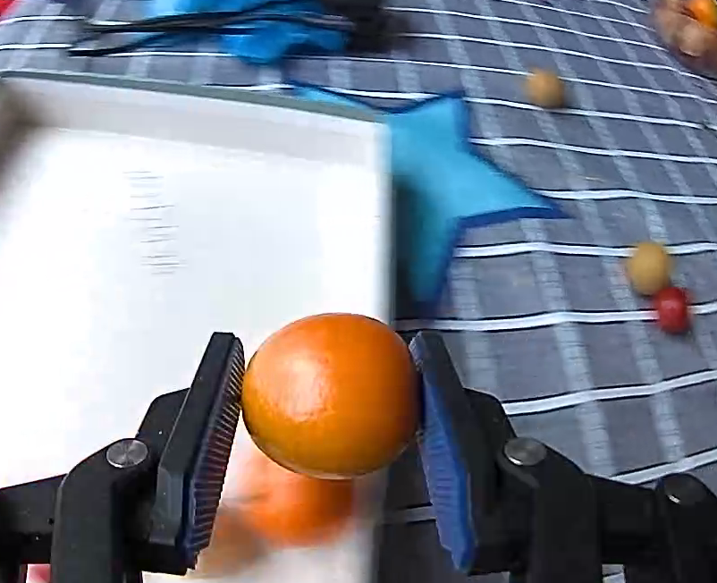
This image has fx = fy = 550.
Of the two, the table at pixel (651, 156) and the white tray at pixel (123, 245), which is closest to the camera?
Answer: The white tray.
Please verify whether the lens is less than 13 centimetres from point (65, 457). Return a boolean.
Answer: False
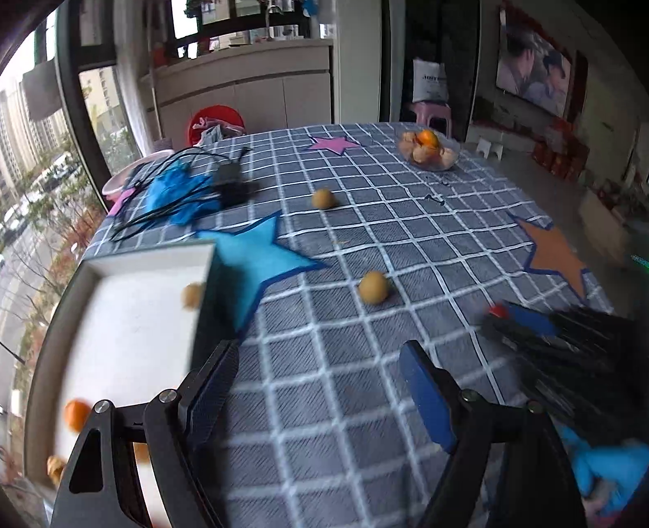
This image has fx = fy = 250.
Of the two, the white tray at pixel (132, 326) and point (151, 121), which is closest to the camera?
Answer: The white tray at pixel (132, 326).
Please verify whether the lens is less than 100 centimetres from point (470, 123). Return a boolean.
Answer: False
